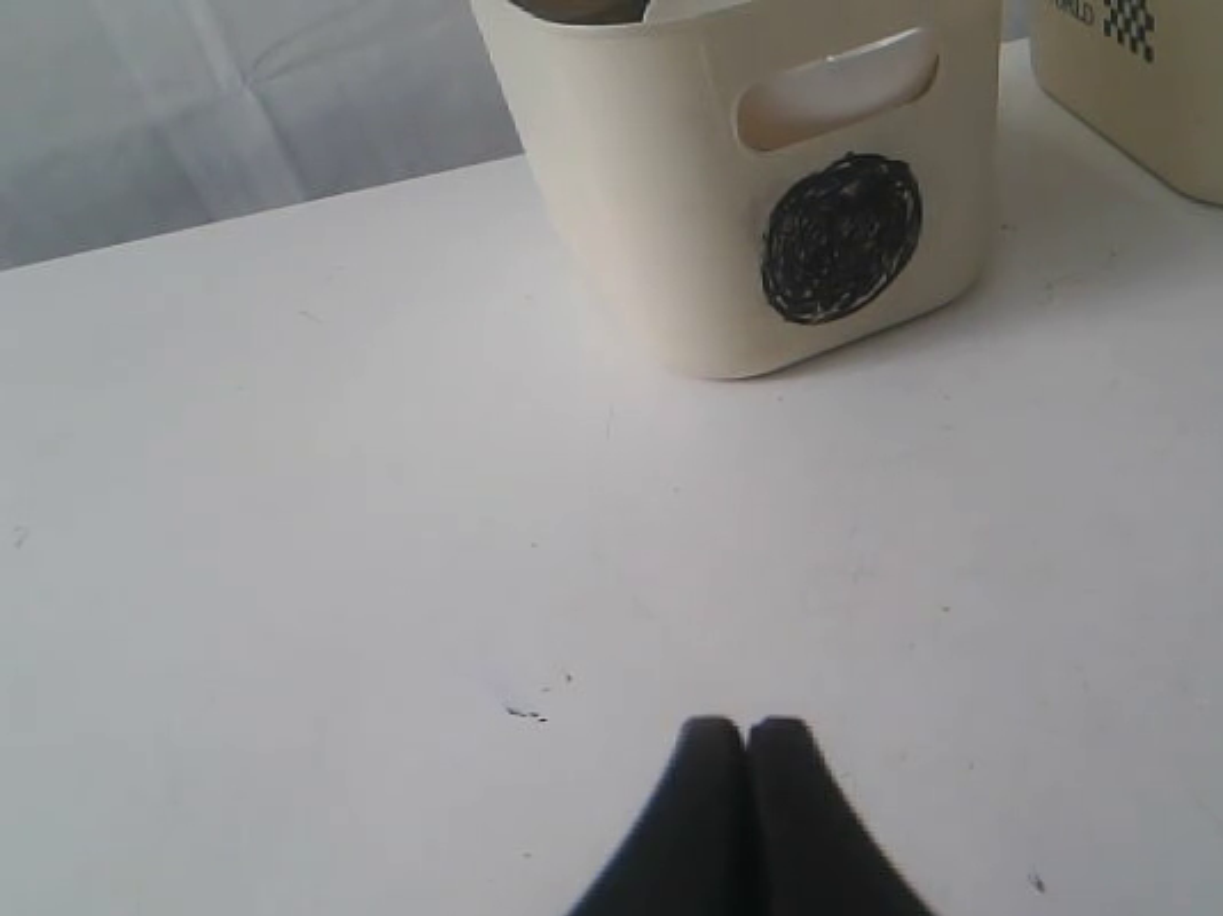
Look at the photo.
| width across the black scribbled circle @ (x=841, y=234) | 0.067 metres. |
